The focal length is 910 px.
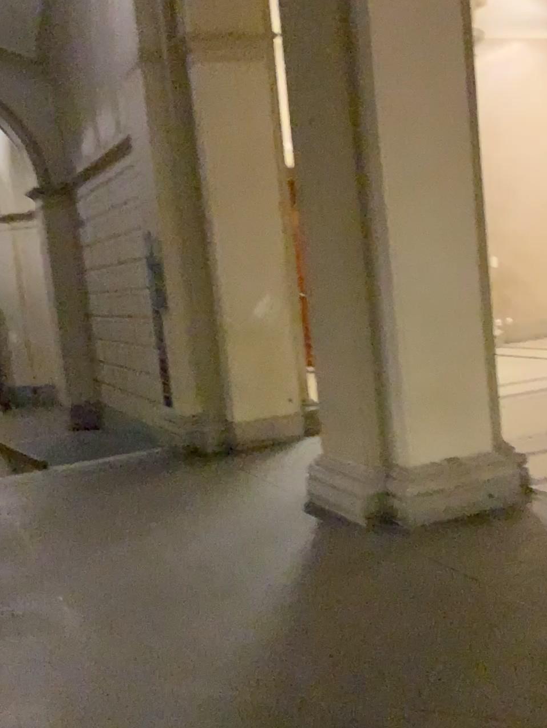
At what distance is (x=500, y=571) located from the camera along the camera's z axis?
12.9 ft

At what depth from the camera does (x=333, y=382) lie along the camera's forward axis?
4976 millimetres

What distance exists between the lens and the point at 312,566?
14.0ft

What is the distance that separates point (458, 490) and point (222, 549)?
127cm

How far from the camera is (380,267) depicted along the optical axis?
4.71 meters

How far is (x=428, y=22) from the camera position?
4710 mm

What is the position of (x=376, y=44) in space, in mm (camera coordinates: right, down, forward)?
(526, -1631, 4659)

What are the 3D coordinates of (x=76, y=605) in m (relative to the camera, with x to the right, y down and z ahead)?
(-0.87, 1.07, 4.01)

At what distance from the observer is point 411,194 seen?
4.72 m

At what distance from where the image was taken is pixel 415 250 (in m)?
4.75

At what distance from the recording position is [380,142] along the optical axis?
468cm

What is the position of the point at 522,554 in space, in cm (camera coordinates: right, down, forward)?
(112, 86, 411)

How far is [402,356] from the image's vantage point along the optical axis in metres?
4.76
